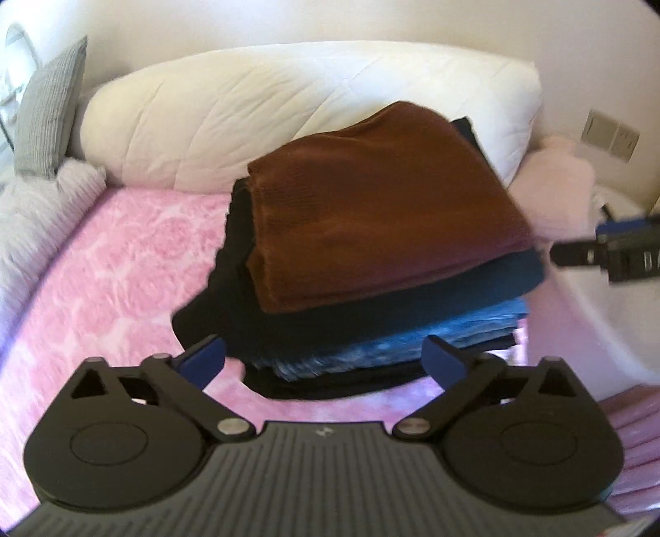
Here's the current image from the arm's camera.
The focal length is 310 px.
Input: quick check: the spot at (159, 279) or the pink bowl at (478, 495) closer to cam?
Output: No pink bowl in this image
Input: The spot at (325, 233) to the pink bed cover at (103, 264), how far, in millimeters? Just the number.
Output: 561
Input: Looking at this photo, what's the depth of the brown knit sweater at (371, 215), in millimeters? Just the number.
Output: 252
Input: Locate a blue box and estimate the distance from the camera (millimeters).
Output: Not visible
